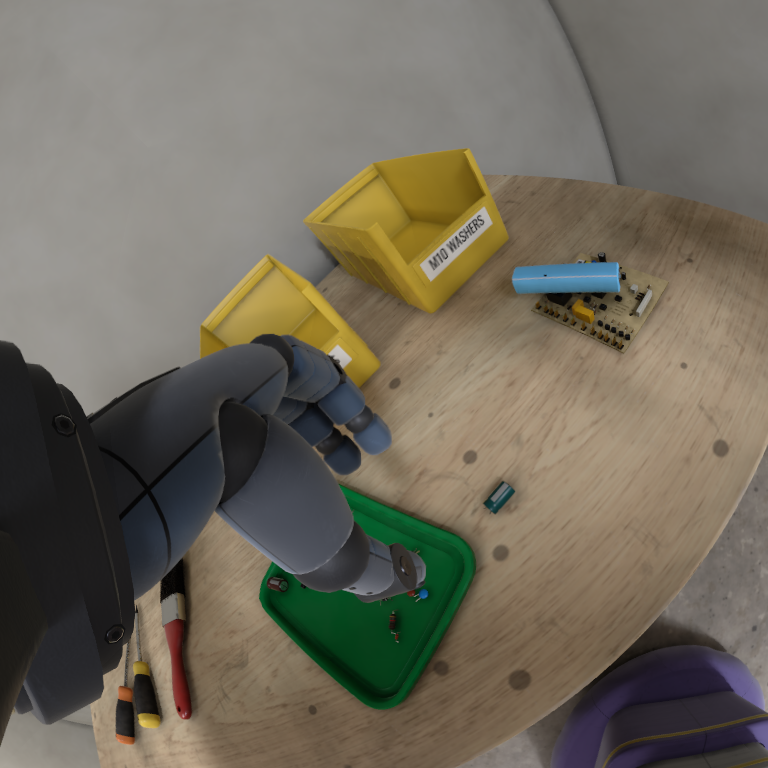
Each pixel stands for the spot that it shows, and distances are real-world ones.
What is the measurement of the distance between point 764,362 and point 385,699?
0.358 metres

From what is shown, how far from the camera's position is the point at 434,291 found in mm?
364

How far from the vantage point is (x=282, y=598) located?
0.270m

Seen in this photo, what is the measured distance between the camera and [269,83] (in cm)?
41.1

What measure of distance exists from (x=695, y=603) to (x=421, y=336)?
105.0 centimetres

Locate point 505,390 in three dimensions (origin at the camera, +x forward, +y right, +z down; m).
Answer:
(0.274, 0.099, 0.005)

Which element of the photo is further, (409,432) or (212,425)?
(409,432)

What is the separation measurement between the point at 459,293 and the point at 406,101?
1.557ft

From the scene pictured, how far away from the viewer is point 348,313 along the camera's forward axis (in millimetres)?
488

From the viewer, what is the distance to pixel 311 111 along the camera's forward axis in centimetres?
46.9

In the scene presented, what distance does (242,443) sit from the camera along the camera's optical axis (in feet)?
0.217

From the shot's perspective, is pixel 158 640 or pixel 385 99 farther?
pixel 385 99

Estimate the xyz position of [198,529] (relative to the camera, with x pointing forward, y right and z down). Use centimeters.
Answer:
(5.4, -3.4, 2.6)

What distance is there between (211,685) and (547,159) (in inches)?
47.93

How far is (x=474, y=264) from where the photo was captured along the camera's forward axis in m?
0.373

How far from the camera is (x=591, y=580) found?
6.27 inches

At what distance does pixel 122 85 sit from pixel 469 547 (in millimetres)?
752

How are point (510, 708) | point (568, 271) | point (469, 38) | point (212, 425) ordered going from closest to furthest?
point (212, 425), point (510, 708), point (568, 271), point (469, 38)

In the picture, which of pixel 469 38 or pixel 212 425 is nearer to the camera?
pixel 212 425

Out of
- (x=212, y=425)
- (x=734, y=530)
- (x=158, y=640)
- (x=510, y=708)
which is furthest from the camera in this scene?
(x=734, y=530)

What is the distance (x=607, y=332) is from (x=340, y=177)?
525mm

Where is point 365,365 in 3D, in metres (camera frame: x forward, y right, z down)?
(0.367, -0.019, -0.019)

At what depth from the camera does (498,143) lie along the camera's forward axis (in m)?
0.654
